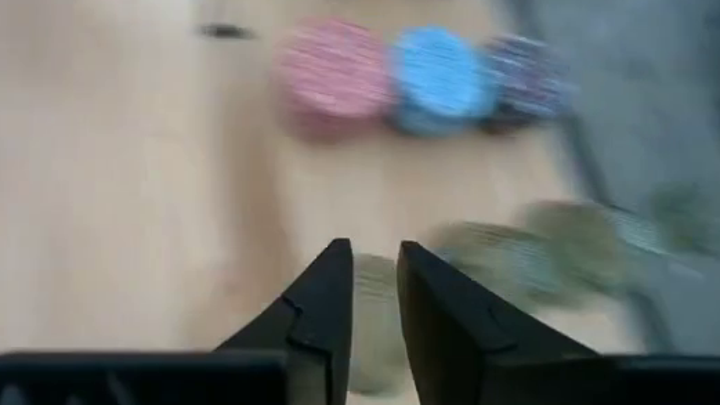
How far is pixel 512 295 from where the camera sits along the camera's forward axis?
267mm

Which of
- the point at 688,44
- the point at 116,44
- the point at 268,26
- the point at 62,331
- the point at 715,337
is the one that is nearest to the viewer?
the point at 62,331

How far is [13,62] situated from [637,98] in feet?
7.594

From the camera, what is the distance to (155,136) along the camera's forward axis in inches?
14.37

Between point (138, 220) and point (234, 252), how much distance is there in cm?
7.7

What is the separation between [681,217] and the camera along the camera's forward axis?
1.896 m

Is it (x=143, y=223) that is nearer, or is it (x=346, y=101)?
(x=346, y=101)

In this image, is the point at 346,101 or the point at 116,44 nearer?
the point at 346,101

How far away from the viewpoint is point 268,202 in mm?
386

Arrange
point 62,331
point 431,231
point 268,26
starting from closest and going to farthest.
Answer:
point 431,231
point 62,331
point 268,26

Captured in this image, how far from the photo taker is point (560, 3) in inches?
81.68

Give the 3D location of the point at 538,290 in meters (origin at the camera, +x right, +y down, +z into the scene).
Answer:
(0.105, 0.052, 0.274)

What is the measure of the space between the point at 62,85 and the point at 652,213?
2.059 m

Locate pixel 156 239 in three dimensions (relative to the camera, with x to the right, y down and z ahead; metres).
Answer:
(-0.158, 0.029, 0.341)

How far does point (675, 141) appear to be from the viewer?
2045 millimetres

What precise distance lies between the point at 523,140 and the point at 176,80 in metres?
0.293

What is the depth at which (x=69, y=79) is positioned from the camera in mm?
351

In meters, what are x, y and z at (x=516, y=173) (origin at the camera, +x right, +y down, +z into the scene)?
(0.103, -0.019, 0.302)

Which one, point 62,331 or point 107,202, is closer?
point 62,331

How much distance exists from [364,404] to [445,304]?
163 millimetres

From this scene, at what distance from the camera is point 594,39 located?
2.082m

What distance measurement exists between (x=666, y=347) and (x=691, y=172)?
32.56 inches

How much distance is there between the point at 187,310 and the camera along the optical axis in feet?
1.098
